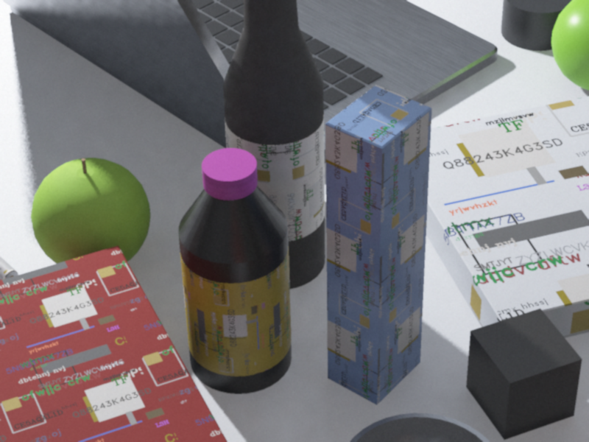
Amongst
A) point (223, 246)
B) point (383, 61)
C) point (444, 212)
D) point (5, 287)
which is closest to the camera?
point (223, 246)

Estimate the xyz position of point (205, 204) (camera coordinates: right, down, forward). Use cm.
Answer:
(-4.9, -0.9, 81.7)

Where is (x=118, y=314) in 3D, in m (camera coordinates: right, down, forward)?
(-0.102, 0.055, 0.866)

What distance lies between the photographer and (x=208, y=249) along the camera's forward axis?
81.7 centimetres

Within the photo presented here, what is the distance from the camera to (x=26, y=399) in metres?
0.815

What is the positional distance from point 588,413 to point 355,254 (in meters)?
0.174

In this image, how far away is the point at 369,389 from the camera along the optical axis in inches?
34.11

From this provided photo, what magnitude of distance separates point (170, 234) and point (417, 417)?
0.832 ft

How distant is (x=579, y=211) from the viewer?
3.151 feet

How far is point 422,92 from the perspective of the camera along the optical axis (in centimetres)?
109.8

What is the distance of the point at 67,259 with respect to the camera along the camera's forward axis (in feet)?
3.064

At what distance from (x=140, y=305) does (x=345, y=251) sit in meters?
0.136

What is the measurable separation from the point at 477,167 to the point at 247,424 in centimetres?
25.5

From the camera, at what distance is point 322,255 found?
0.957 metres

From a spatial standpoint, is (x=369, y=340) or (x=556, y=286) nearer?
(x=369, y=340)

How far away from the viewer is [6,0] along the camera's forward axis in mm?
1204

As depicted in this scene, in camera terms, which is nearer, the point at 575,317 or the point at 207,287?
the point at 207,287
